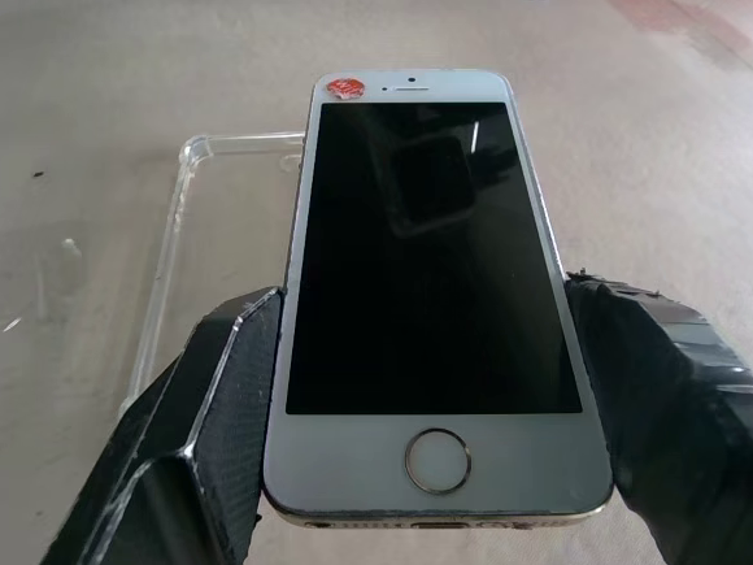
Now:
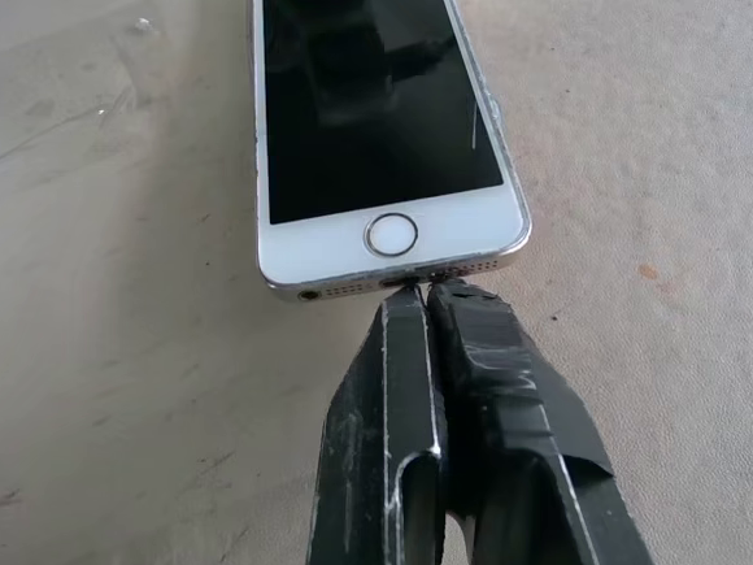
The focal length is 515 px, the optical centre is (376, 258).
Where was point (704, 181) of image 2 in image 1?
hidden
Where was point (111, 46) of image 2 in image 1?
[33, 257]
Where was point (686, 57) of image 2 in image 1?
hidden
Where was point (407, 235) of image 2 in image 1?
moved
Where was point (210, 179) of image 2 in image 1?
[75, 416]
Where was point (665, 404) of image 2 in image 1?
out of view
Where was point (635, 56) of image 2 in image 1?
hidden
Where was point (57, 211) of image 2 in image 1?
out of view
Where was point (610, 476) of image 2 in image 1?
on the gripper
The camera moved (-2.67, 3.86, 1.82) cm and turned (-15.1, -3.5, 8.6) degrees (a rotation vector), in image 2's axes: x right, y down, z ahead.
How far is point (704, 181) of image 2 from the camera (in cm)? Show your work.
Same point in image 1: hidden, so can't triangulate
Depth by eye ≈ 12.4 cm
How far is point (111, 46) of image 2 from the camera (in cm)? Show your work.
Same point in image 1: (33, 257)
Lens distortion: small
With the camera's turn undone = (33, 257) rotated by (15.1, 3.5, -8.6) degrees = (63, 170)
Shift in y = 170 - 46 = 124 px
Pixels from centre = 170 - 258 = -88 px
Depth = (focal length · move down - pixels from centre · move ahead) / shift = (515 · 3.86 - (-88) · 1.82) / 124 = (1987.9 - (-160.16)) / 124 = 2148.06 / 124 = 17.3 cm
